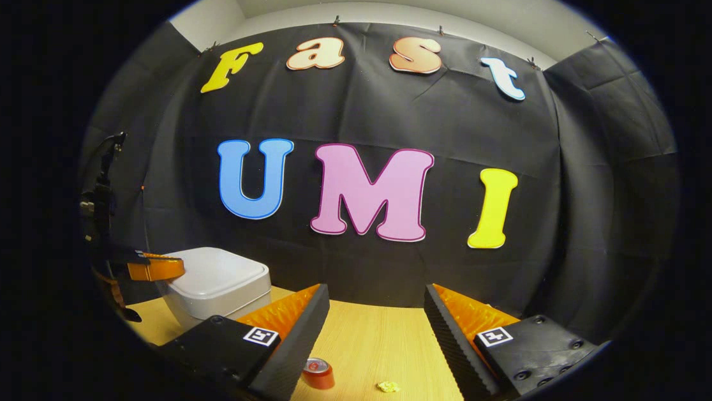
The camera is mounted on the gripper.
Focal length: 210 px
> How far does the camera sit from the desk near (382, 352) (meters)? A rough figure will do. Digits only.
0.26
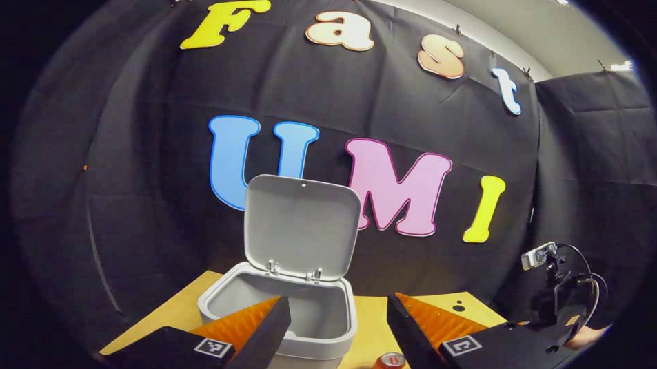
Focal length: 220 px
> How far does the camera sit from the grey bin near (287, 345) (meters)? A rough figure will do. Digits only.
0.19
